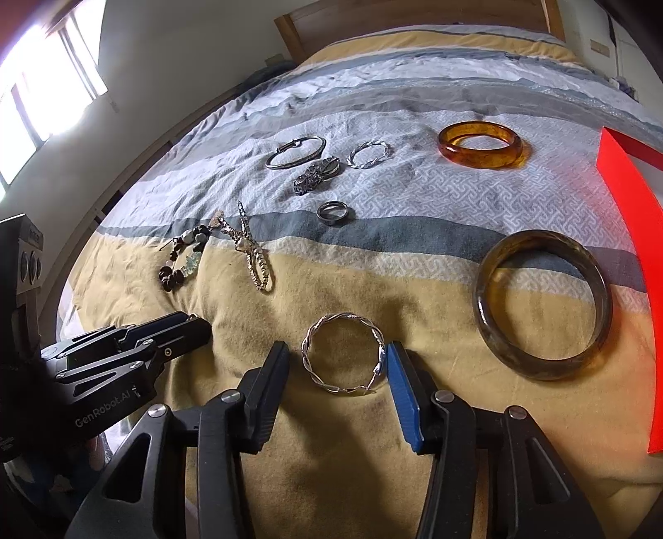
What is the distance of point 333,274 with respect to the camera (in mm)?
134

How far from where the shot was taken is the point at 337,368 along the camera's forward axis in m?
0.106

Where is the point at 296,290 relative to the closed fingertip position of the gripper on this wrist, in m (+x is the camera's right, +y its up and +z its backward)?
(-0.023, 0.033, -0.006)

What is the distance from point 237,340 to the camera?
0.124 metres

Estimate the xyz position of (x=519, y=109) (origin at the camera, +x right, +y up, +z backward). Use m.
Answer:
(0.207, 0.197, -0.182)

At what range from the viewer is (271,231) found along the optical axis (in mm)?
173

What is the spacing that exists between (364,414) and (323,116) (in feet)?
1.064

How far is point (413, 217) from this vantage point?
0.140 m

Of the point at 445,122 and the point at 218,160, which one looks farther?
the point at 218,160

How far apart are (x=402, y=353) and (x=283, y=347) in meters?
0.051

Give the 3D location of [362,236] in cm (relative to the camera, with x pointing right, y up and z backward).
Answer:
(1.4, 2.7, -14.5)

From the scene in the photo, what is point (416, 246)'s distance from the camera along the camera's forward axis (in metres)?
0.129

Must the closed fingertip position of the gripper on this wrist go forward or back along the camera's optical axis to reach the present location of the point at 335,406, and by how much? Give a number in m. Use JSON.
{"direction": "back", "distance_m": 0.036}

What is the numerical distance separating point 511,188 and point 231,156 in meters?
0.362

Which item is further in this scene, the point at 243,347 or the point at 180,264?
the point at 180,264

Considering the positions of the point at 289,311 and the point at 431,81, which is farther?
the point at 431,81

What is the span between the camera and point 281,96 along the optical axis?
57.9 centimetres

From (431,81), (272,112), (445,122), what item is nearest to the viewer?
(445,122)

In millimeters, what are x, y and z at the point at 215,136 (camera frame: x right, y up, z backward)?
(-321, 386, -540)

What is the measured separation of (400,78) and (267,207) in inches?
16.47

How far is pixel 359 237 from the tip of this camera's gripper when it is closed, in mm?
65

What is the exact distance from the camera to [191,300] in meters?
0.162

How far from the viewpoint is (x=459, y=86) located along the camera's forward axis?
26.8 cm

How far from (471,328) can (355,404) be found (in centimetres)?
5.7

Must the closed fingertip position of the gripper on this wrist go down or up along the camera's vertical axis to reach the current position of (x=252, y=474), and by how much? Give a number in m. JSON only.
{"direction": "down", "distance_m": 0.043}

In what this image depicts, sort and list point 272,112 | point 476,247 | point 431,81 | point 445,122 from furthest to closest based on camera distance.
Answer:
point 272,112
point 431,81
point 445,122
point 476,247
